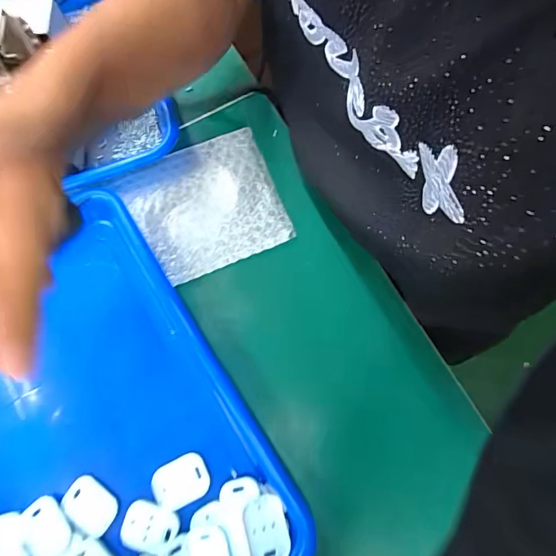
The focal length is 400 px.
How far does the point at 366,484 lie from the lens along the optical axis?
0.940 feet

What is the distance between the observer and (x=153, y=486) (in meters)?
0.283

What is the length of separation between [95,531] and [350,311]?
0.248 meters

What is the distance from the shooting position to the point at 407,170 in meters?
0.202

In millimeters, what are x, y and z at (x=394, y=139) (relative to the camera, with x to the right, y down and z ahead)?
(53, -64, 192)

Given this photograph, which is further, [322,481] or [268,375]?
[268,375]

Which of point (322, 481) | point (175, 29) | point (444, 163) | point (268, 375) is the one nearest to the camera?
point (444, 163)

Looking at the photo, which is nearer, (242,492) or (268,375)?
(242,492)

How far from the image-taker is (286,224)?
13.64 inches

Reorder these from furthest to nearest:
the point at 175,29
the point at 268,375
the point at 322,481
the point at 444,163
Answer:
the point at 268,375, the point at 322,481, the point at 175,29, the point at 444,163

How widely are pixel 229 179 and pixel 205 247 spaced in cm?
6.6

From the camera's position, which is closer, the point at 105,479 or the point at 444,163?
the point at 444,163

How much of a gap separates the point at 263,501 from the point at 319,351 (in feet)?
0.379

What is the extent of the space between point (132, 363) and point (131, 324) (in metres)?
0.031

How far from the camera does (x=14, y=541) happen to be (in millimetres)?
270

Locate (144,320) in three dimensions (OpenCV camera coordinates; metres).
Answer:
(-0.109, 0.034, 0.320)

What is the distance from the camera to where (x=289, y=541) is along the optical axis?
10.38 inches

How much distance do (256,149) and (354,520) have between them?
309 millimetres

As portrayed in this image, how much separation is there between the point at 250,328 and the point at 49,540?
0.211m

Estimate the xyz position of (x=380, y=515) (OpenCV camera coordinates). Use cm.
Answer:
(6.9, 16.2, 27.8)

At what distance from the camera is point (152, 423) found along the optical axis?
0.301 meters

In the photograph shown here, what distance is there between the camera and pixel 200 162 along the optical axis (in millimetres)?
366

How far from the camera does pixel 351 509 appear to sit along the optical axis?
0.287 metres
